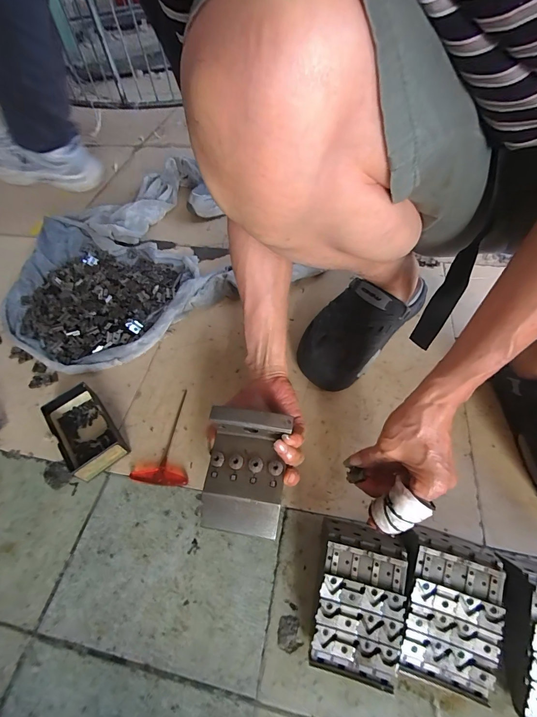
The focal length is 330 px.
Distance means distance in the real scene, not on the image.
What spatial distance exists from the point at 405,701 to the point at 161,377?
1.604 feet

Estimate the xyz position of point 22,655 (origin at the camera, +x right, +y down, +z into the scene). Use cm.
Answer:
(-26.5, 31.9, 35.4)

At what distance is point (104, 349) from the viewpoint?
22.36 inches

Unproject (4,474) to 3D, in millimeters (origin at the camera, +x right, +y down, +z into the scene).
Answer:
(-378, 165, 471)

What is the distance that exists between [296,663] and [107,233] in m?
0.855

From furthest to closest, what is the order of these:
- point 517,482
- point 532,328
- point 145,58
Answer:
point 145,58 > point 517,482 > point 532,328

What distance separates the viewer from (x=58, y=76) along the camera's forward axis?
65.1 cm

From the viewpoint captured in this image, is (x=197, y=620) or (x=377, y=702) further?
(x=197, y=620)

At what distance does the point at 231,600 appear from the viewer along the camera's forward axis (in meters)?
0.371

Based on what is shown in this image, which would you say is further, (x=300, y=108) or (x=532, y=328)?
(x=532, y=328)

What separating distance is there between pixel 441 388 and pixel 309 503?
0.732 feet

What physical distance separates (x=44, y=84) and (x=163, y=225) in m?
0.325

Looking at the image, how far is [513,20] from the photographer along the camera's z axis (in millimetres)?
163

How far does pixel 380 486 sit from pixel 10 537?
1.543ft

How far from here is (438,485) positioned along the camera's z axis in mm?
313

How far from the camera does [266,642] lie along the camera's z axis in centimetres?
34.8

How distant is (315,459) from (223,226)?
22.81 inches

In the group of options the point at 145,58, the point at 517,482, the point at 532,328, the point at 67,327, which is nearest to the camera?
the point at 532,328

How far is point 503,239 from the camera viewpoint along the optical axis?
0.381 meters

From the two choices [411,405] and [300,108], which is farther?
[411,405]

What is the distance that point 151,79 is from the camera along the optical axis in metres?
1.044

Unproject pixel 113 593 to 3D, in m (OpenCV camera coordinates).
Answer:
(-0.182, 0.276, 0.386)

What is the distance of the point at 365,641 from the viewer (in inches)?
12.44
